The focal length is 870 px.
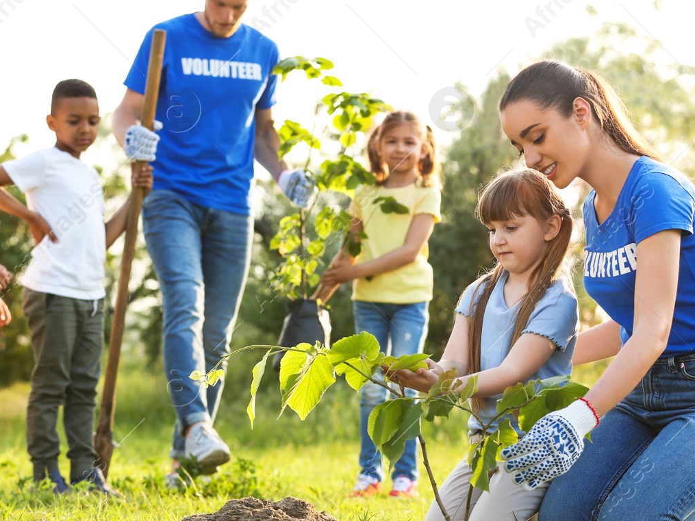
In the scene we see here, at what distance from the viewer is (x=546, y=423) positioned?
2430mm

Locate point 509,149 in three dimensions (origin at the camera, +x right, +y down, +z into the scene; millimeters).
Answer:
(1926, -1326, 10482)

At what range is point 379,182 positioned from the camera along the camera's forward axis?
4.75 metres

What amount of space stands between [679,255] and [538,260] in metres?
0.45

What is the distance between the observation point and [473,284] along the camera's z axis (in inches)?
126

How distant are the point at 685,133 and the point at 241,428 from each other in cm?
857

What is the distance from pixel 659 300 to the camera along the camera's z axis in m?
2.62

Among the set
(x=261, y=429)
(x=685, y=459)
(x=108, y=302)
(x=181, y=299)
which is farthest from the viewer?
(x=108, y=302)

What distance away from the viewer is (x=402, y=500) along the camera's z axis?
401cm

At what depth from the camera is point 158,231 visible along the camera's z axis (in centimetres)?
412

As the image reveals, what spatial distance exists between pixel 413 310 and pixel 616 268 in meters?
1.82

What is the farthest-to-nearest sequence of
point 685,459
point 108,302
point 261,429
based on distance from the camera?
point 108,302 > point 261,429 > point 685,459

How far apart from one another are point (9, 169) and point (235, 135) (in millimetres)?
1084

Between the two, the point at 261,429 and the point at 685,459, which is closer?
the point at 685,459

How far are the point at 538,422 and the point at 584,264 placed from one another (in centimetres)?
84

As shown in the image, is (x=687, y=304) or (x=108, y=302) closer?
(x=687, y=304)

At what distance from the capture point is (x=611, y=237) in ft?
9.53

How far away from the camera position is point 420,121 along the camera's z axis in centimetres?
471

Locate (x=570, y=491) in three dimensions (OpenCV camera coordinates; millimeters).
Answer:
(709, 736, 2820)

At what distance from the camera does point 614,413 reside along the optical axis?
3109 millimetres

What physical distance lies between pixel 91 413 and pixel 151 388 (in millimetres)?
6090

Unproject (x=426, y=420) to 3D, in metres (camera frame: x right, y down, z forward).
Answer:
(0.21, 0.43, 2.36)

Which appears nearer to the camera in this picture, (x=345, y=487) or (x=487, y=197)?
(x=487, y=197)
